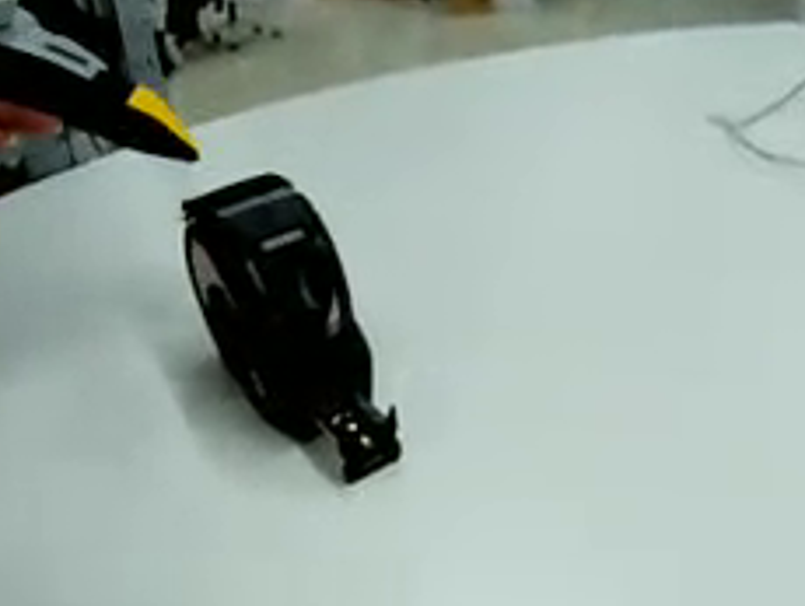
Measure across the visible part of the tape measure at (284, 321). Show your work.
Actual size ≈ 11.6 cm
Opposite edges: (233, 188), (345, 478)
Apparent size = sqrt((345 - 233)^2 + (478 - 188)^2) = 311 px
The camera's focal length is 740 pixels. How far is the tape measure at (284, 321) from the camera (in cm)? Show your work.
Depth = focal length * actual size / apparent size = 740 * 11.6 / 311 = 27.6 cm
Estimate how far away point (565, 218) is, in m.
0.401
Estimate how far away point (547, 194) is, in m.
0.424
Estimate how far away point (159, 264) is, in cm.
39.3
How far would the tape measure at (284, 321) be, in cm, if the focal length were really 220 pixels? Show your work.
Depth = focal length * actual size / apparent size = 220 * 11.6 / 311 = 8.2 cm
